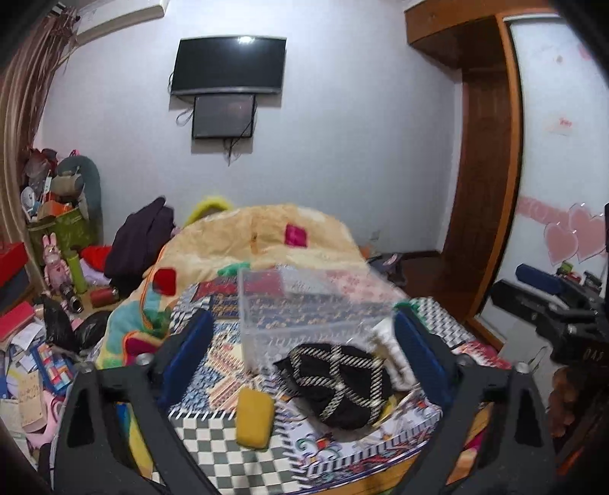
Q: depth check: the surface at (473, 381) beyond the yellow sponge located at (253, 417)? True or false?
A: false
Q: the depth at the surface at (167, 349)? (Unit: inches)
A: It's 2.9 inches away.
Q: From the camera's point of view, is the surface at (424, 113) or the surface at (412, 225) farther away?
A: The surface at (412, 225) is the more distant one.
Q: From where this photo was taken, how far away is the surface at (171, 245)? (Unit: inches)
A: Maybe 28.2 inches.
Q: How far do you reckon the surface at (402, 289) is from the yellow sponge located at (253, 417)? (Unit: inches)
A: Approximately 64.3 inches.
